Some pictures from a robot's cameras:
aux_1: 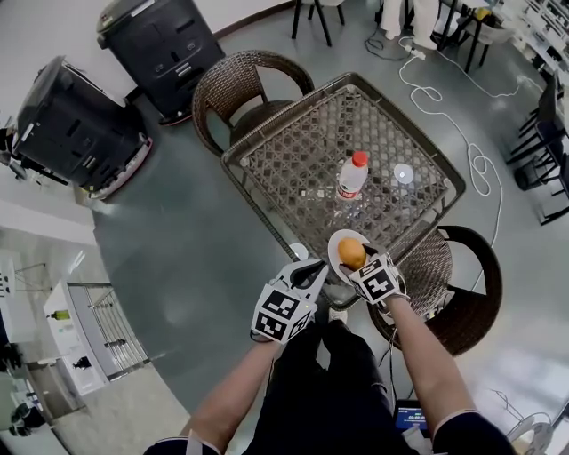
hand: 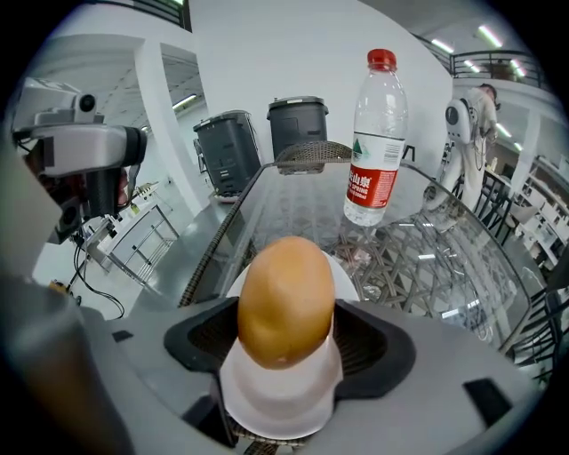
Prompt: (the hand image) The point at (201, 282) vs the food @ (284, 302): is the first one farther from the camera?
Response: yes

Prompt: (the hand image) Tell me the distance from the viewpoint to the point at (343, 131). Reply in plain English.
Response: Depth: 145 cm.

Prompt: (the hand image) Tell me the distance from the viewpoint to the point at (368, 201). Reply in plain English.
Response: I'd say 16 cm.

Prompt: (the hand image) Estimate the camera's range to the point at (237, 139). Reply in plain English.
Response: I'd estimate 115 cm.

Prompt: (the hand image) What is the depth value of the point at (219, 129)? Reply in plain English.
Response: Depth: 105 cm.

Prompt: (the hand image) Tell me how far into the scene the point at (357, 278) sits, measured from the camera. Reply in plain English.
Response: 15 cm.

